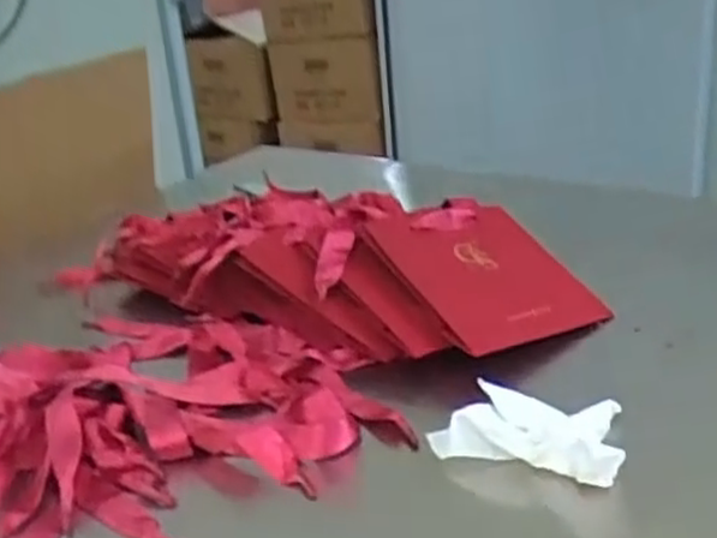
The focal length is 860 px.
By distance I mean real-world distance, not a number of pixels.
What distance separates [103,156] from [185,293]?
393 mm

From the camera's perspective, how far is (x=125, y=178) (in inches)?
41.00

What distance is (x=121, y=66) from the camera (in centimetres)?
96.8

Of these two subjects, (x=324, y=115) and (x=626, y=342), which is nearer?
(x=626, y=342)

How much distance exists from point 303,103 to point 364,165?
1573mm

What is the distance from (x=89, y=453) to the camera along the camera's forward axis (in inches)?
19.83

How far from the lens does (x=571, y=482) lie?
0.46m

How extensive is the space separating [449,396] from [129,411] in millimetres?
203

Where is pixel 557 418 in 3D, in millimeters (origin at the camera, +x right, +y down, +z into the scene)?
(113, 84, 483)

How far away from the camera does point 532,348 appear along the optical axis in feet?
1.91

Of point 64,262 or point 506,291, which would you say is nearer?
point 506,291

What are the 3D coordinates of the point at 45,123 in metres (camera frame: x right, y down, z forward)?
(-0.351, -0.163, 0.971)

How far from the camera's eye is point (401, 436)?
0.52 meters

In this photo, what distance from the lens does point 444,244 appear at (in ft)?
2.10

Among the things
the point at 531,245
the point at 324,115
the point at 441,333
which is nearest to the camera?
the point at 441,333

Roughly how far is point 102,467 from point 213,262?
20.3 cm

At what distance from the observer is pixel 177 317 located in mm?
702

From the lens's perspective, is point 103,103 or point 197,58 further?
point 197,58

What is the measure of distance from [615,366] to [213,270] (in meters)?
0.30

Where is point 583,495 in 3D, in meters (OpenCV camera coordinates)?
(0.121, 0.122, 0.460)

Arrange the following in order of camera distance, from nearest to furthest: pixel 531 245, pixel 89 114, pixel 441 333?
pixel 441 333
pixel 531 245
pixel 89 114

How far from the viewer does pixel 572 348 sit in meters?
0.59

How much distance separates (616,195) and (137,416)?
604mm
